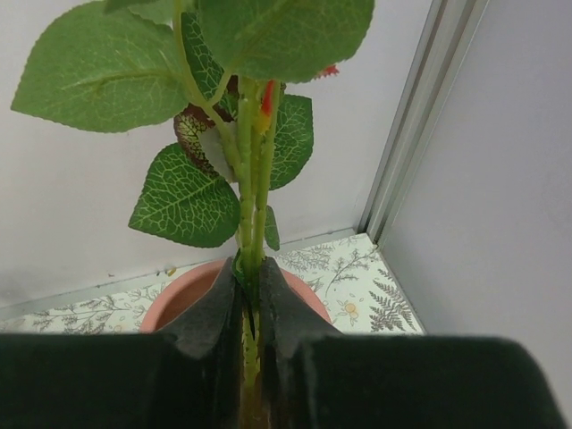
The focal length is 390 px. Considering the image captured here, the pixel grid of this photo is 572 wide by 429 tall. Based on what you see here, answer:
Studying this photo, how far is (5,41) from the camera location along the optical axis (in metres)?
0.242

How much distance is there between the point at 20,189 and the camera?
1.080 feet

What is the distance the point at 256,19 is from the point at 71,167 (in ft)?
1.036

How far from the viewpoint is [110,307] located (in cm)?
45.5

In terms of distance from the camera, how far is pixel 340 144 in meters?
0.428

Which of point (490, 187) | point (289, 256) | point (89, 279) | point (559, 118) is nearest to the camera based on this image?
point (559, 118)

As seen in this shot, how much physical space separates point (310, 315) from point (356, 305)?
40.9 centimetres

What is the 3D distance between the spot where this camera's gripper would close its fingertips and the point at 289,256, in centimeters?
37.6

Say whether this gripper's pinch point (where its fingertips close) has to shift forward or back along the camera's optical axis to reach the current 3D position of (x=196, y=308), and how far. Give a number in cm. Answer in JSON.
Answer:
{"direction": "back", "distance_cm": 5.5}

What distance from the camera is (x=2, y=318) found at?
43.5 centimetres

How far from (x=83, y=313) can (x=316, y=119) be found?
1.164 feet

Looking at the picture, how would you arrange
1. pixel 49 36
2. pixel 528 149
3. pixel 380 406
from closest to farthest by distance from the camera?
pixel 380 406, pixel 49 36, pixel 528 149

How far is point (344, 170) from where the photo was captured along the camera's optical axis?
465mm

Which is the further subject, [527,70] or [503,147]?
[503,147]

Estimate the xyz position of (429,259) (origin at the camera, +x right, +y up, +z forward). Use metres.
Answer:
(0.167, -0.053, 0.466)

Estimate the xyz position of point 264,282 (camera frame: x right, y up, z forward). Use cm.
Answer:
(-0.6, -2.0, 11.1)

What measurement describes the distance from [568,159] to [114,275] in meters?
0.464

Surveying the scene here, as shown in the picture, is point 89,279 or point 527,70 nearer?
point 527,70

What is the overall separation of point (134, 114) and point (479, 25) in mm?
331

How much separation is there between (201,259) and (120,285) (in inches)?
4.25

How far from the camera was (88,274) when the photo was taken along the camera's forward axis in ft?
1.469

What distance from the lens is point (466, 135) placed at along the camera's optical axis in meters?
0.370

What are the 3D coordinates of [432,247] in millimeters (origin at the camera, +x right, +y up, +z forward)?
(166, -38, 456)

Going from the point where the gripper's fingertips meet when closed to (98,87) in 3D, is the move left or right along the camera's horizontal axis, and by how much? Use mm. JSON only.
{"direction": "left", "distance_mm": 31}

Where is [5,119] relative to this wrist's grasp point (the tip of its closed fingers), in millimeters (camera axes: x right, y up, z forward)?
(-202, 94, 130)

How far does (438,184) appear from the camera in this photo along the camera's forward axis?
42.3 cm

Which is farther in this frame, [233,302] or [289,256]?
[289,256]
